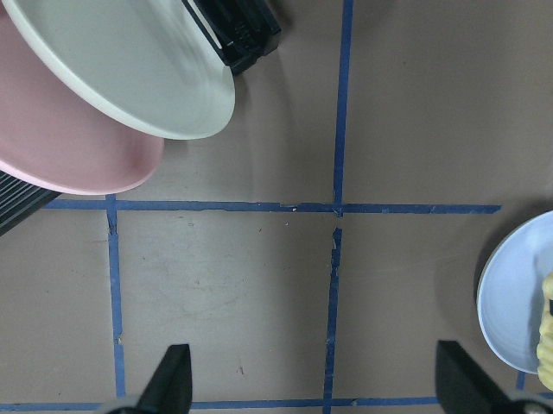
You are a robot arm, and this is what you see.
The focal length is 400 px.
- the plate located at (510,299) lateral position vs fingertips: 25.8 centimeters to the right
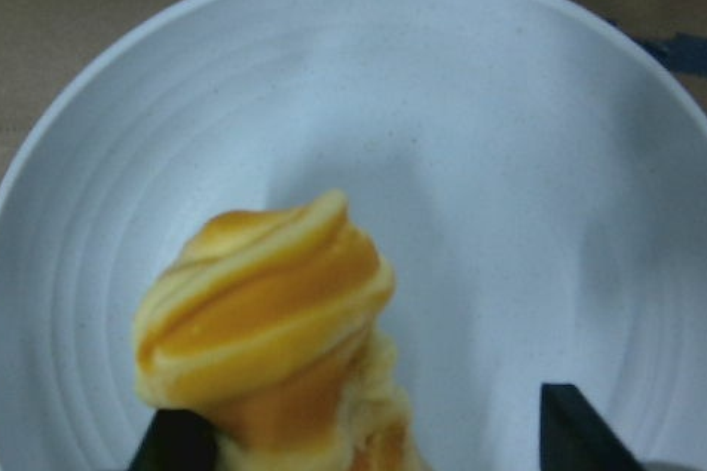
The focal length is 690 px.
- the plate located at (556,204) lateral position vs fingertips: 5.3 centimeters to the right
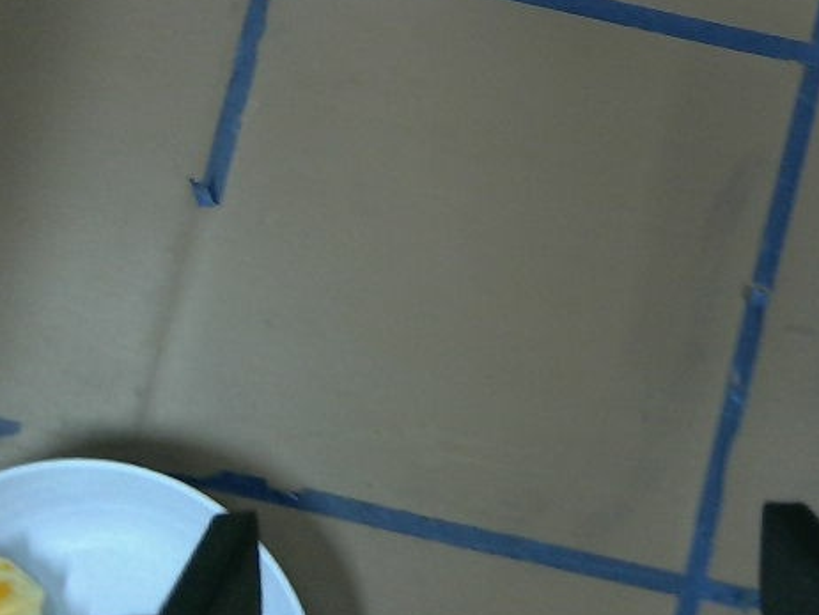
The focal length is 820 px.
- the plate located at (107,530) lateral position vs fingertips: 15.9 centimeters to the left
